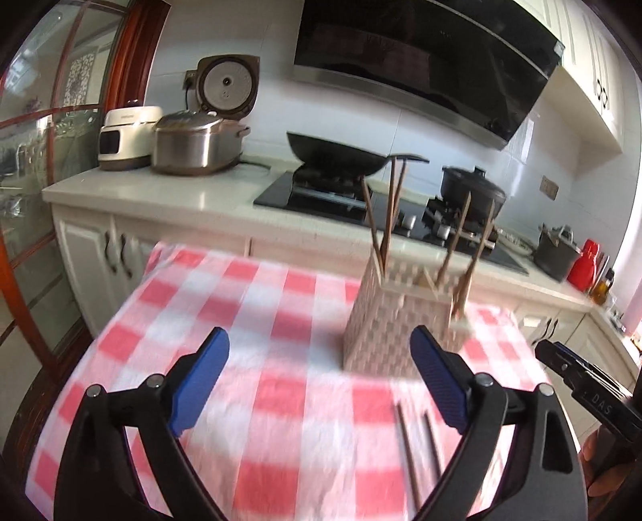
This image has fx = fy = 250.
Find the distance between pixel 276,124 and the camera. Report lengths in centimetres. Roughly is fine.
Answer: 86 centimetres
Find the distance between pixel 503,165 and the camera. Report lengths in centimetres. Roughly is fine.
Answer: 87 centimetres
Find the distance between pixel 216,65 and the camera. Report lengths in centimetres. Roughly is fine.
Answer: 62 centimetres
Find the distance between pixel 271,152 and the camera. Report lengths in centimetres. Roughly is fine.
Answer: 92 centimetres
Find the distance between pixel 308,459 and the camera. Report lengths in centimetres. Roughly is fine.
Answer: 19 centimetres
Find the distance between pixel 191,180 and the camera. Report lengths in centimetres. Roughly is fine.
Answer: 58 centimetres
